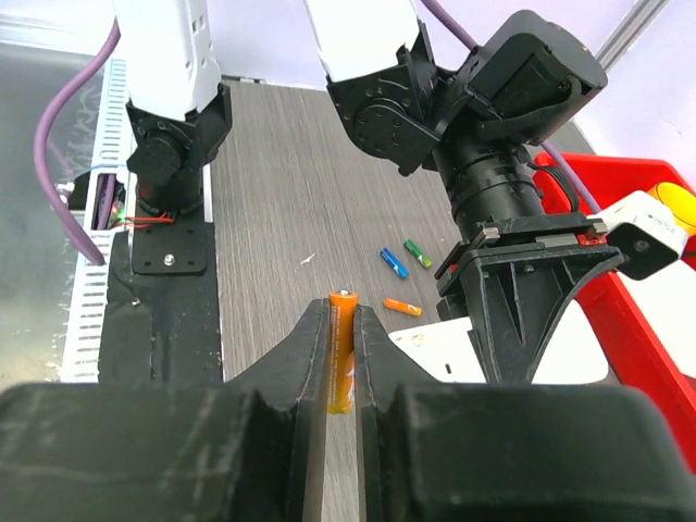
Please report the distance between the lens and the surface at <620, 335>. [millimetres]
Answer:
501 millimetres
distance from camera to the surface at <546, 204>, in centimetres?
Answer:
58.6 centimetres
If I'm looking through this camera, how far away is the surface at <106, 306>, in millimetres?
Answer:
386 millimetres
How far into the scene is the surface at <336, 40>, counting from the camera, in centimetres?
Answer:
25.0 centimetres
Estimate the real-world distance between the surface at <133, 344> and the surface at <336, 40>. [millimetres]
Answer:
301 millimetres
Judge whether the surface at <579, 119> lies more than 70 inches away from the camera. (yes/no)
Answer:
no
